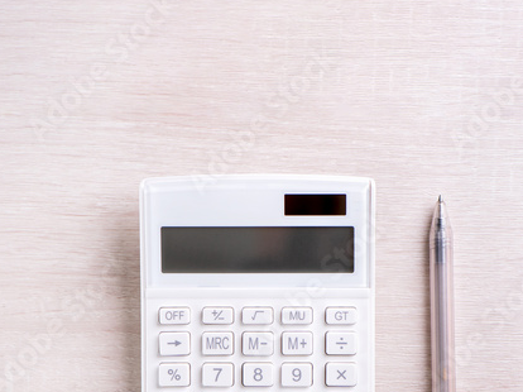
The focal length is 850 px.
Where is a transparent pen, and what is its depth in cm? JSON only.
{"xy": [442, 363], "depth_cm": 39.7}
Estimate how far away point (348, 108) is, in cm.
40.7
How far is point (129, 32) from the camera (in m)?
0.406
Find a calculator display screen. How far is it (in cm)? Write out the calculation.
Location: (257, 249)
Opposite edges: (163, 249), (353, 249)
Apparent span = 353 - 163 = 190 px
Actual span ~ 8.7 cm
Distance = focal length * actual span / apparent span = 850 * 8.7 / 190 = 38.9 cm
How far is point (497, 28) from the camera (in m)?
0.409
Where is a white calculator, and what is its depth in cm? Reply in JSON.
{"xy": [257, 336], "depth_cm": 38.9}
